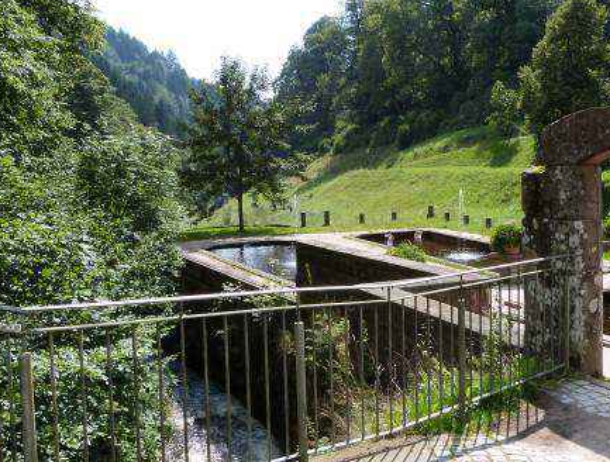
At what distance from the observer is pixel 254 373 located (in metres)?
10.6

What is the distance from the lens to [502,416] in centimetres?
510

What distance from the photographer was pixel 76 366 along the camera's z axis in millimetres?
5635

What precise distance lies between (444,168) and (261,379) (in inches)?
1079

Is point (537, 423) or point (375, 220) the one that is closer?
point (537, 423)

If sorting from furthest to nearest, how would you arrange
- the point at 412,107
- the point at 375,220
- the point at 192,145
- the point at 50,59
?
the point at 412,107, the point at 375,220, the point at 192,145, the point at 50,59

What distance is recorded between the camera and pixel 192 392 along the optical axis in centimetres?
1133

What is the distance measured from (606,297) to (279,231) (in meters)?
14.2

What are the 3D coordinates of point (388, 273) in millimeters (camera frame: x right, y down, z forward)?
(1511, 772, 11163)

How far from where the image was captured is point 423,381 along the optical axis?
19.8 feet

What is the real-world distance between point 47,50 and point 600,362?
9902 mm

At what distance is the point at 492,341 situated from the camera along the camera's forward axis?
5253 mm

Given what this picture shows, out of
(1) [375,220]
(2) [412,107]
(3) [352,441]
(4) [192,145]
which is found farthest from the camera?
(2) [412,107]

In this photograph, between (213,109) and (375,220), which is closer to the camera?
(213,109)

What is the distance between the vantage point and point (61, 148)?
12.4 meters

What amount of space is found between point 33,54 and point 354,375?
282 inches

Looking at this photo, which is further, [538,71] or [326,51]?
[326,51]

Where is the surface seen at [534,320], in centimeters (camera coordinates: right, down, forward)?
(231, 90, 611)

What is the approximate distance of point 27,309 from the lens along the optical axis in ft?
10.9

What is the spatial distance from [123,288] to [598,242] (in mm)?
6162

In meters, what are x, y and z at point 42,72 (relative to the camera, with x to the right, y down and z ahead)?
(-4.02, -2.45, 9.83)

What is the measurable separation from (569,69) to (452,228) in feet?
38.0

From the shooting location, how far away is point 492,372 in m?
5.32
